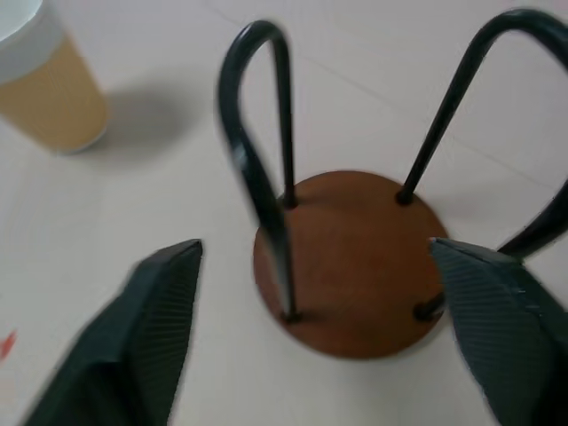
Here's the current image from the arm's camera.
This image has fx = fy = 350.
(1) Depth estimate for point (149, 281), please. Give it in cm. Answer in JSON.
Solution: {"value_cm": 7.0}
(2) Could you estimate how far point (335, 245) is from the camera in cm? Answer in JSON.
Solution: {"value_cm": 19.5}
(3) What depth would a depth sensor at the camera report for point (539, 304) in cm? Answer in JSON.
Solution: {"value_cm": 6.2}
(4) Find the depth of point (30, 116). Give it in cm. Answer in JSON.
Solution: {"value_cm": 20.4}
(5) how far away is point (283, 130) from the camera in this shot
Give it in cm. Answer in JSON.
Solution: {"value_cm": 15.7}
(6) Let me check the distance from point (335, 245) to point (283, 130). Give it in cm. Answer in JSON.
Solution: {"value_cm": 7.2}
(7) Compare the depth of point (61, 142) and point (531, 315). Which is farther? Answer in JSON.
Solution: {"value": "point (61, 142)"}
